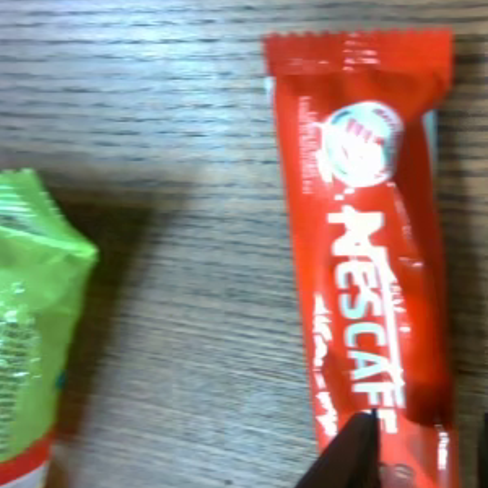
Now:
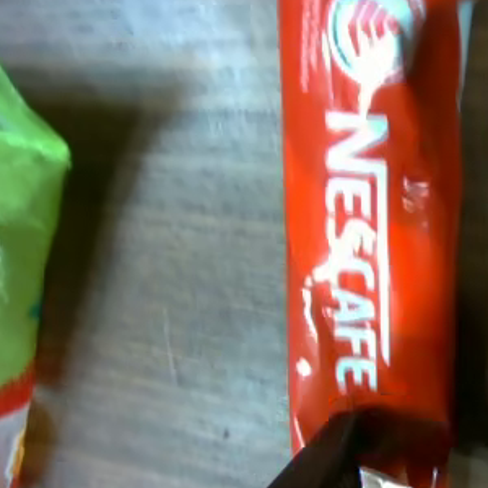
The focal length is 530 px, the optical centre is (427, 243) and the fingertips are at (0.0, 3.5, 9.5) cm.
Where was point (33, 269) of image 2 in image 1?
[60, 347]
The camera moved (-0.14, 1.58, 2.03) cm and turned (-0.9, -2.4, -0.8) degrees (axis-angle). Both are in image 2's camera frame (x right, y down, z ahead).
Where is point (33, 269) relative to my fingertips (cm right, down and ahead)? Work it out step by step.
In image 1: (60, 347)
Lens distortion: small
Corrected for the turn = (60, 347) rotated by (0.9, 2.4, 0.8) degrees = (92, 331)
Parallax in y = 331 - 269 = 62 px
Pixels from centre = 331 - 243 = 88 px
Depth = (focal length * move down - pixels from centre * move ahead) / parallax = (530 * 1.58 - 88 * 2.03) / 62 = (837.4 - 178.64) / 62 = 658.76 / 62 = 10.6 cm
Right of the camera = (x - centre x) * depth / focal length = (33 - 427) * 10.6 / 530 = -7.9 cm
Down from the camera = (y - centre y) * depth / focal length = (269 - 243) * 10.6 / 530 = 0.5 cm
From the fingertips = (right, down, depth) - fingertips = (-7.9, 0.5, 10.6) - (0.0, 3.5, 9.5) = (-7.9, -3.0, 1.1) cm
If I closed now, would that point be between the fingertips? no
